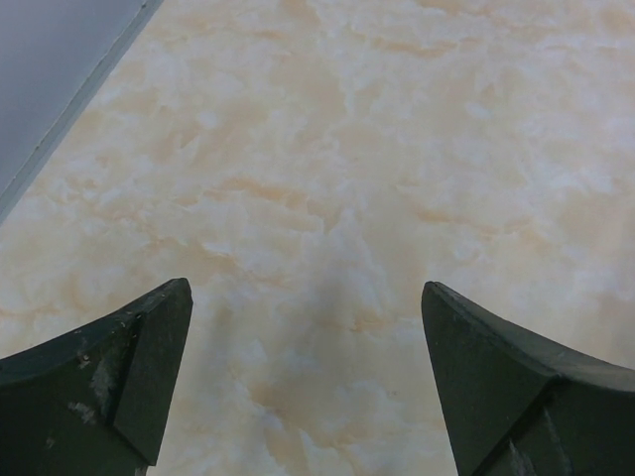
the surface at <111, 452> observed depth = 8.8 cm
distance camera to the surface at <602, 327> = 21.9 cm
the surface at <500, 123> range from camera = 27.4 cm
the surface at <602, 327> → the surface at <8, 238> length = 33.6 cm
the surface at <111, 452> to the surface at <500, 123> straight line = 27.1 cm
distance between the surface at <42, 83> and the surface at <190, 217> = 18.2 cm
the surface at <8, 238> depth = 25.1 cm
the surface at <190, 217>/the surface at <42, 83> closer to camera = The surface at <190, 217>
